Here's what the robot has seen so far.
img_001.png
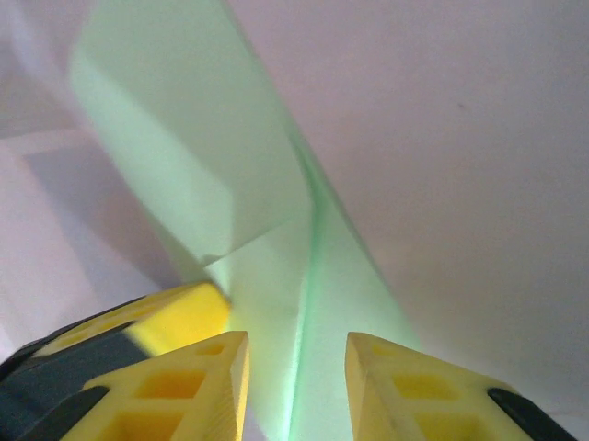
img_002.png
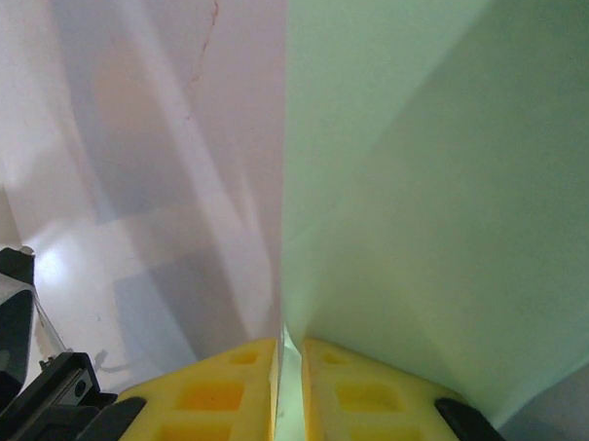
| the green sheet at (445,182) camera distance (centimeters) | 5.8 |
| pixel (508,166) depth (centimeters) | 5.1 |
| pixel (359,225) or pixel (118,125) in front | pixel (359,225) |
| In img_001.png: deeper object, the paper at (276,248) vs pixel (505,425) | paper at (276,248) |
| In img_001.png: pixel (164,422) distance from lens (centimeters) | 6.0 |
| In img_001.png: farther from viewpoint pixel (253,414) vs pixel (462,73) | pixel (253,414) |
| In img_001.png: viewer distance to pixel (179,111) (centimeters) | 12.3 |
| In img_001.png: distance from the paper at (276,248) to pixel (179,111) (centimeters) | 5.7 |
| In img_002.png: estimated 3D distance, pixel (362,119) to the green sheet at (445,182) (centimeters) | 1.8 |
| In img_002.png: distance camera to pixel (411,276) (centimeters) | 6.7 |
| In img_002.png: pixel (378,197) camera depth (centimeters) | 6.7 |
